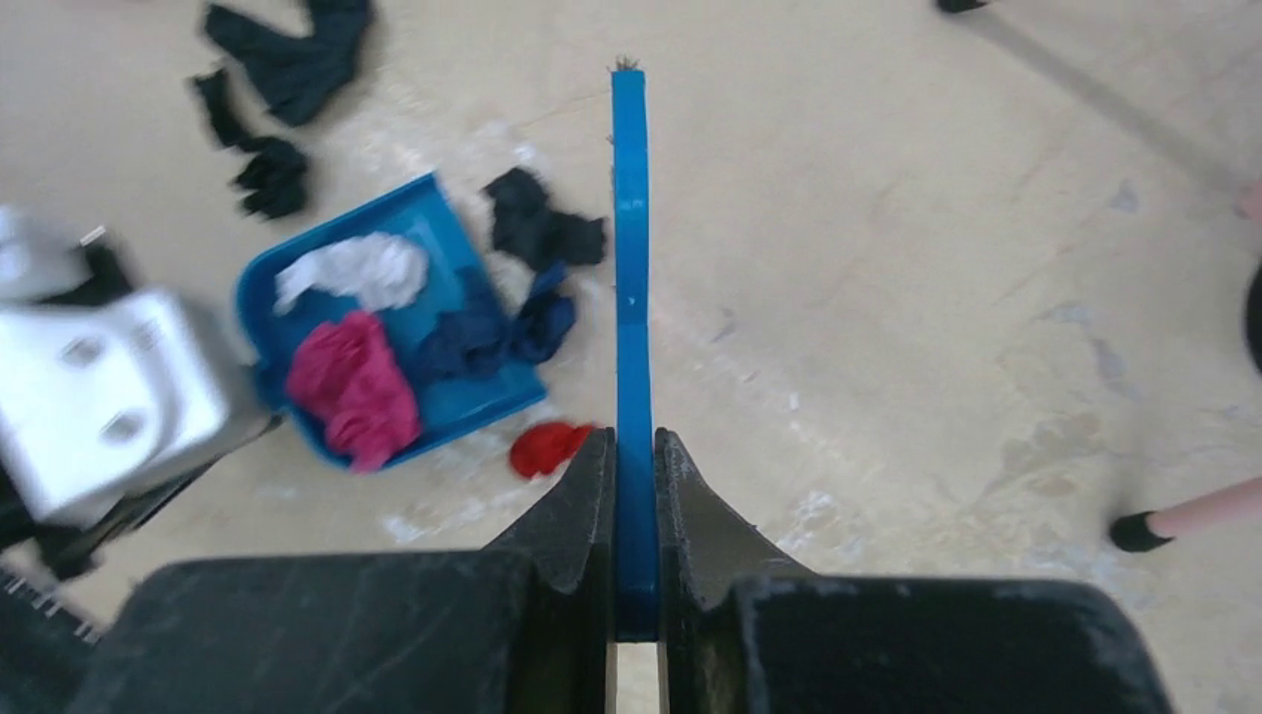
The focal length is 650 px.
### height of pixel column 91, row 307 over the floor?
It's 7.7 inches up.

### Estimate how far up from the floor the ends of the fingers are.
The drop is 8.0 inches.

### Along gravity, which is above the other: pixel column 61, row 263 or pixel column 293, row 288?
It's pixel column 61, row 263.

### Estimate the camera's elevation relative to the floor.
It's 13.8 inches up.

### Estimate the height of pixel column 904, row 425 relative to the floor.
It's 0.0 inches up.

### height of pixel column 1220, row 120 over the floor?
Its height is 0.0 inches.

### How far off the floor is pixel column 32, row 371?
It's 8.0 inches up.

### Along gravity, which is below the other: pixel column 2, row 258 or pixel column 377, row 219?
It's pixel column 377, row 219.

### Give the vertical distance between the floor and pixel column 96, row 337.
It's 7.9 inches up.

